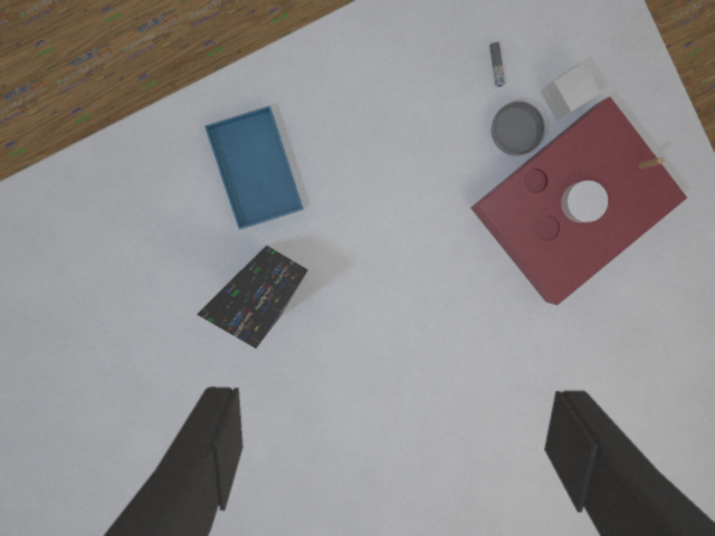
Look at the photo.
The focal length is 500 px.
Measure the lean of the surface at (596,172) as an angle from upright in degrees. 90 degrees
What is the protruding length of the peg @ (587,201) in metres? 0.015 m
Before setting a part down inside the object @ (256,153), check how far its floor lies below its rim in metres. 0.012 m
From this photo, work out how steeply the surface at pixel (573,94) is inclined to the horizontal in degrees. 0 degrees
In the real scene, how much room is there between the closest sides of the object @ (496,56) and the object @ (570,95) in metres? 0.039 m
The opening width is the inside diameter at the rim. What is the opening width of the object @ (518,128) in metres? 0.054 m
